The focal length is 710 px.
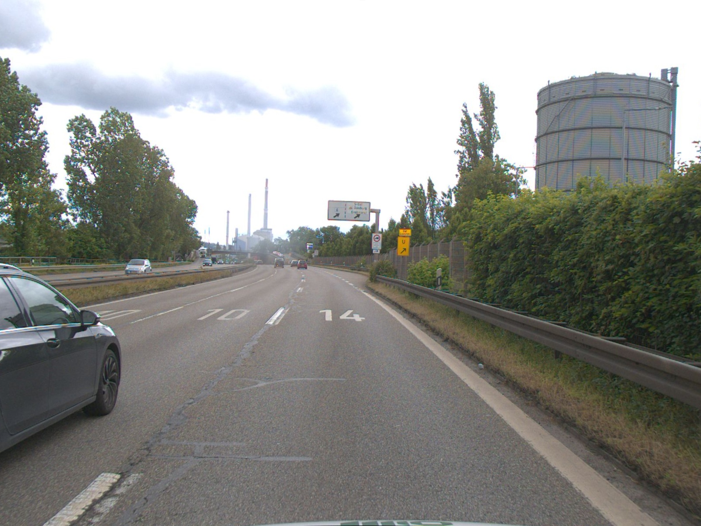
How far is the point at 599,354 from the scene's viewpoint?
7.44 metres

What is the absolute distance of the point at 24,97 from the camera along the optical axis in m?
64.0

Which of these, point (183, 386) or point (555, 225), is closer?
point (183, 386)

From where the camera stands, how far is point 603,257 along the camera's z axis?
9.32 metres

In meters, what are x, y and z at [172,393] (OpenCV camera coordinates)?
(-2.04, 1.42, 8.15)

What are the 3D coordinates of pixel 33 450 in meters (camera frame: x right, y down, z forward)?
(-2.54, 1.44, 5.71)

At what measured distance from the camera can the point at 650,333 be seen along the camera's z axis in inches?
328

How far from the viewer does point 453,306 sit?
16.9 metres

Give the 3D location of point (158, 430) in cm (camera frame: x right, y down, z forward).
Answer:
(-172, 143, 637)

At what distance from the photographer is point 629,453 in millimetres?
5290

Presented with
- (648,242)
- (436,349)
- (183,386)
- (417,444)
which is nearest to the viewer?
(417,444)

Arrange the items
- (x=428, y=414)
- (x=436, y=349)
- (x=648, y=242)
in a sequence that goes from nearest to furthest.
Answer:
(x=428, y=414)
(x=648, y=242)
(x=436, y=349)

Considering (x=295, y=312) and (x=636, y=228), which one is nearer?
(x=636, y=228)

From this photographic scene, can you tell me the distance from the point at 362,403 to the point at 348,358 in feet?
11.3

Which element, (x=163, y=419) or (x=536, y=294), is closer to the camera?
(x=163, y=419)

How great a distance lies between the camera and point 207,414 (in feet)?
23.7

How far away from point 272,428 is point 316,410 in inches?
37.1

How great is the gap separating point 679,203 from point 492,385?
10.2 ft

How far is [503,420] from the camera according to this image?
689 cm

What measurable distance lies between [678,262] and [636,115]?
2518cm

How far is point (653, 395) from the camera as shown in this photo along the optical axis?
6885 mm

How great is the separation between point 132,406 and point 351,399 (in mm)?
2321

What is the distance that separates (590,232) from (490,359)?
2.22 meters
